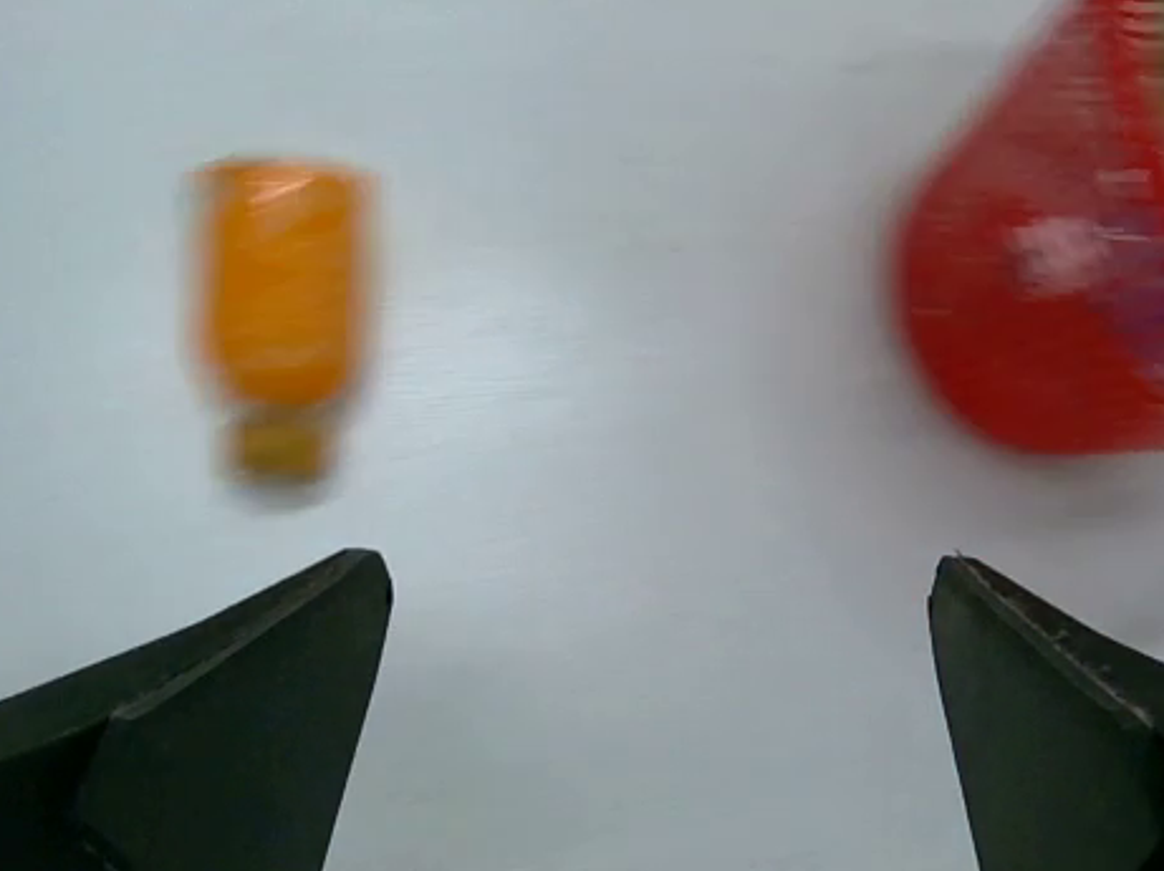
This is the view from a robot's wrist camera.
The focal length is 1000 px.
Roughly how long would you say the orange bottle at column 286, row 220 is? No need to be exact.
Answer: 5 in
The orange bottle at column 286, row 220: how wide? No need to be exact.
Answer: 2 in
